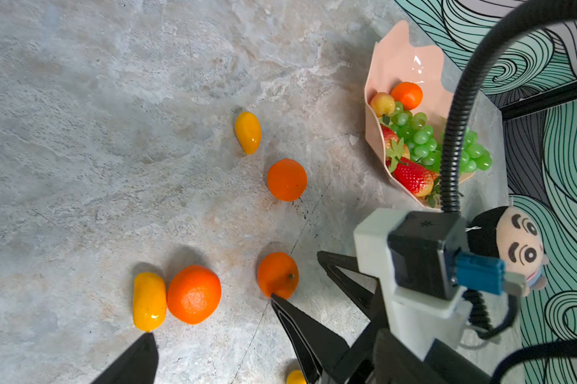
Estimate the left/right move needed to align the gripper with the peach-pink shell-shaped fruit bowl at pixel <400, 62>. (in cm)

Roughly 20.4 cm to the right.

My fingers vs the red strawberry at pixel <410, 174>: how far apart, left to right? (in cm)

My estimate is 18.3 cm to the right.

How far does the hand need to go straight ahead to be even with the peach-pink shell-shaped fruit bowl at pixel <400, 62>? (in cm)

The peach-pink shell-shaped fruit bowl at pixel <400, 62>: 37.5 cm.

To aim straight at the peach-pink shell-shaped fruit bowl at pixel <400, 62>, how far up or down in the tool frame should the gripper travel? (in cm)

7.5 cm up in the tool frame.

How far forward must the end effector still travel before its fingertips draw level with the red strawberry at pixel <410, 174>? (in cm)

About 24.3 cm.

